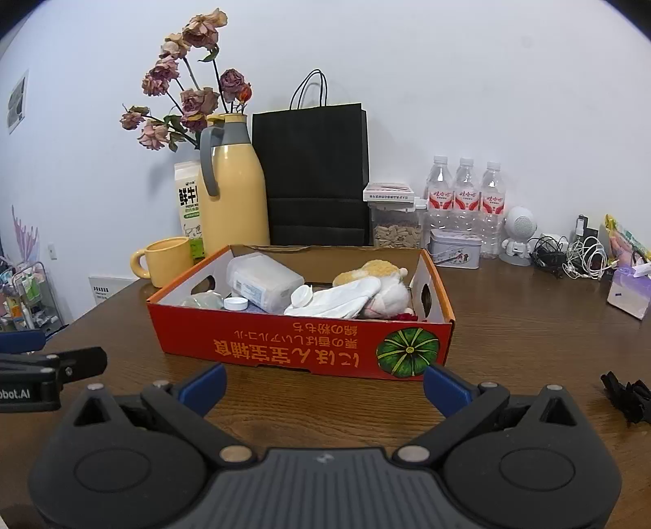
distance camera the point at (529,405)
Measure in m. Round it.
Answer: 0.07 m
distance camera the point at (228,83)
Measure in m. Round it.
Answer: 0.47 m
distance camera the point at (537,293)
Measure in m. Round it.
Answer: 0.46 m
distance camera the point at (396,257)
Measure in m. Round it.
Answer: 0.46 m
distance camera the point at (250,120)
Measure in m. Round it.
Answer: 0.65 m
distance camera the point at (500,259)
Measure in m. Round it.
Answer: 0.63 m
